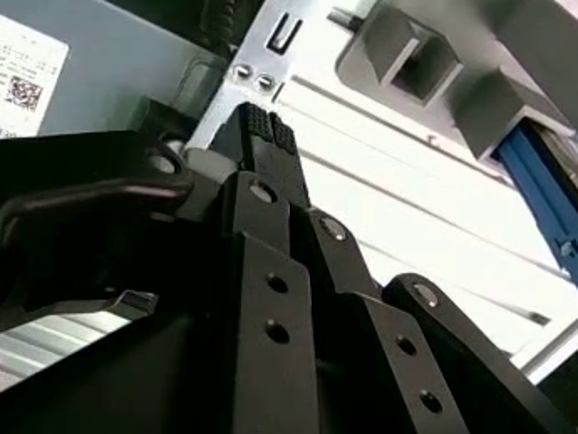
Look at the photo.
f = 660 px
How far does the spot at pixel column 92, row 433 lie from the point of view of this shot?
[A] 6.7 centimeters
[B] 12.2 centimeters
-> [A] 6.7 centimeters
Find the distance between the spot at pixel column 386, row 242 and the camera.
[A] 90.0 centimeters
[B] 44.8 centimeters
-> [B] 44.8 centimeters
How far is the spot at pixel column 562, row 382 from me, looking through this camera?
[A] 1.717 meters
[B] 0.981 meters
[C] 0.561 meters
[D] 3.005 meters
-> [A] 1.717 meters
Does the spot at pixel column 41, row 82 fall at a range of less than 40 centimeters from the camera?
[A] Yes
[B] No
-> [A] Yes
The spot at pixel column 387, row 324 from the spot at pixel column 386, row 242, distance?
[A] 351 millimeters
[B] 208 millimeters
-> [A] 351 millimeters
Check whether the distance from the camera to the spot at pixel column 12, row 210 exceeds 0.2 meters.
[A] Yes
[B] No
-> [B] No
